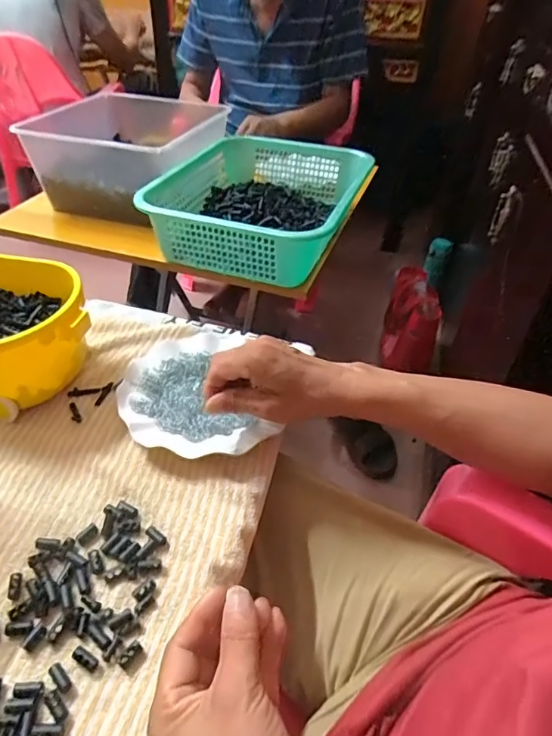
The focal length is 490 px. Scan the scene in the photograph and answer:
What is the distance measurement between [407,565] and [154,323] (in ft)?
1.34

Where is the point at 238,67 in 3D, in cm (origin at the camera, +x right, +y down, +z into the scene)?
(-10.3, -78.5, 131.0)

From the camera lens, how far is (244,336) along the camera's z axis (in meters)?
0.62

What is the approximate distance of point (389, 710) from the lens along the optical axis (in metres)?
0.35

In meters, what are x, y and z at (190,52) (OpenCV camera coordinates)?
(-0.235, -0.850, 1.342)

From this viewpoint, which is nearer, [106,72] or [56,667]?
[56,667]

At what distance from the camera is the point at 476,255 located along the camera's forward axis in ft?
4.94

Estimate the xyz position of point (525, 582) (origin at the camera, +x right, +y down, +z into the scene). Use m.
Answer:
(0.230, 0.201, 0.463)

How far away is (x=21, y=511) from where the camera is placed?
413 mm

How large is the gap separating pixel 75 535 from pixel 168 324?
1.007ft

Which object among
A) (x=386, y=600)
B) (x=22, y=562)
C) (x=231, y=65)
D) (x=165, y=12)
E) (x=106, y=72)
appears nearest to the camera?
(x=22, y=562)

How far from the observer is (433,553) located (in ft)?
1.52

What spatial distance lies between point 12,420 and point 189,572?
0.838 ft

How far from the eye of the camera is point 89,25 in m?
1.64

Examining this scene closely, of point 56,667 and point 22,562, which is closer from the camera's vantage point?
point 56,667

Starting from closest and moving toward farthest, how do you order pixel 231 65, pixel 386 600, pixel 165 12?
pixel 386 600 < pixel 231 65 < pixel 165 12

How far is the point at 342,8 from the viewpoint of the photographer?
3.966 ft

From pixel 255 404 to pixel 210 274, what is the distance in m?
0.39

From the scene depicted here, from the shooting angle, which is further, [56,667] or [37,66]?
[37,66]

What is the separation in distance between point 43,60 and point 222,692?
168.5cm

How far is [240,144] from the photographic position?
947 mm

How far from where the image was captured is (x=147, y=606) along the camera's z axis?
0.36m

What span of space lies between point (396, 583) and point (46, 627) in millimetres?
289
